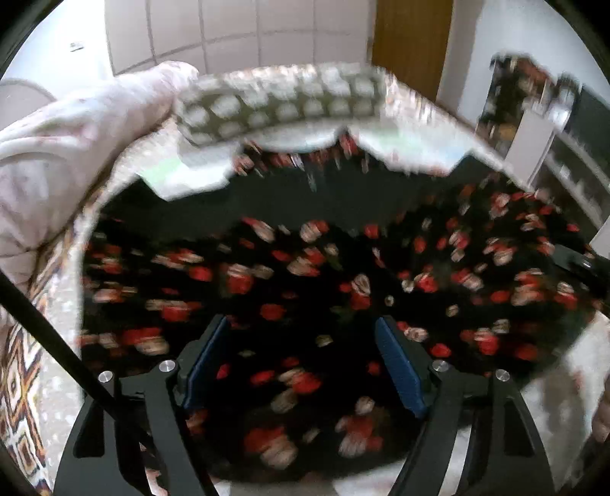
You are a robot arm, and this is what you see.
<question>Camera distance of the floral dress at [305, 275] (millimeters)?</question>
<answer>About 164 mm.</answer>
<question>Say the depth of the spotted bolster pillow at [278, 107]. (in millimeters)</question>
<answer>About 343 mm.</answer>
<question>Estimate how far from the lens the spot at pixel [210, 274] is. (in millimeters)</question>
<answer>About 166 mm.</answer>
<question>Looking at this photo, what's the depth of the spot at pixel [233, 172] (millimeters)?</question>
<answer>About 264 mm.</answer>
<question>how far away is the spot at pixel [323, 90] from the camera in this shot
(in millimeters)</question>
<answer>About 355 mm.</answer>
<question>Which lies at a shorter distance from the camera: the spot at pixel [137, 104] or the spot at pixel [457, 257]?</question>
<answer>The spot at pixel [457, 257].</answer>
